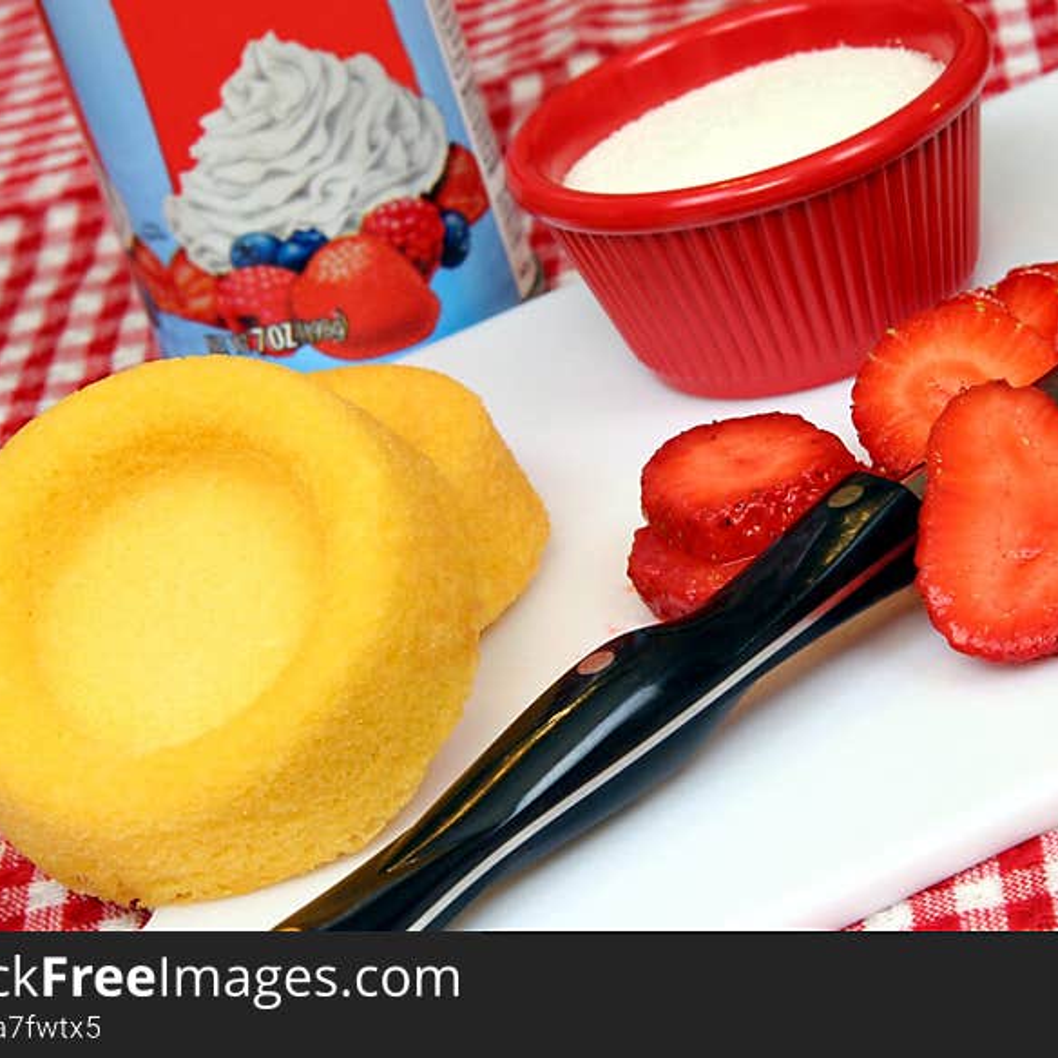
* **Euclidean distance the sliced strawberry at (1035, 524) to the knife with black handle at (676, 682):** 0.058 m
